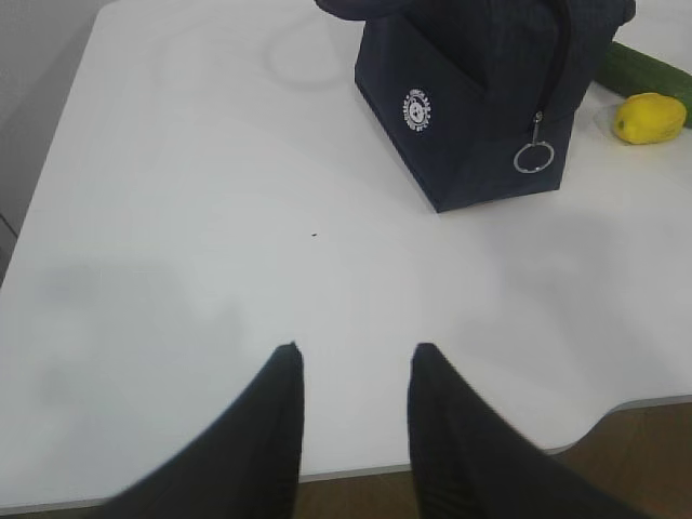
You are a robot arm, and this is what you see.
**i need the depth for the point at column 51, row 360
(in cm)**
about 38.9cm

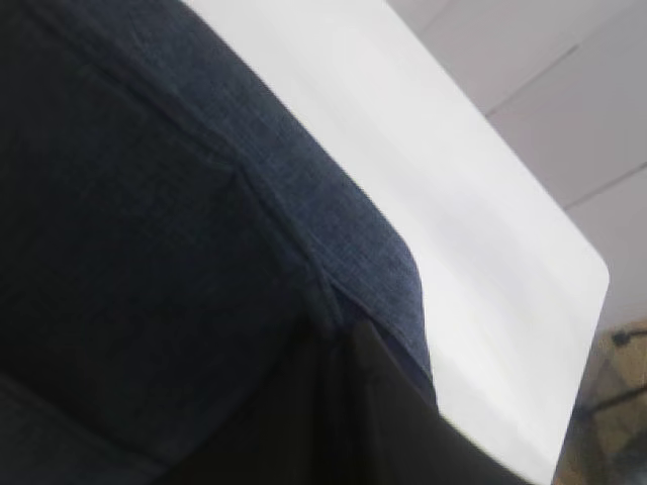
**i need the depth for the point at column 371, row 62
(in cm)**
about 53.9cm

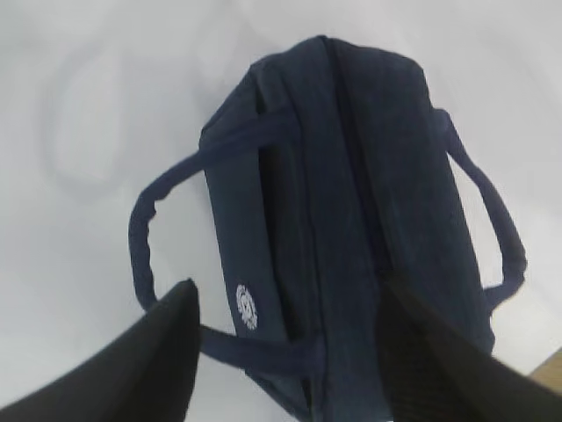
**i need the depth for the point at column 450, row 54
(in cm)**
about 47.4cm

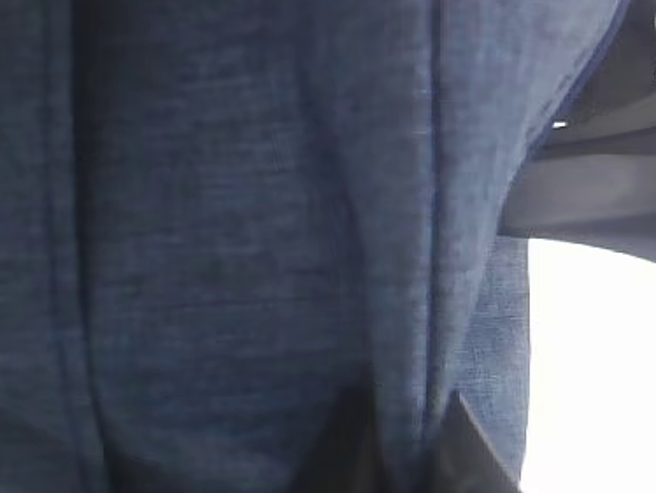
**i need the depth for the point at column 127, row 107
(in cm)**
about 12.0cm

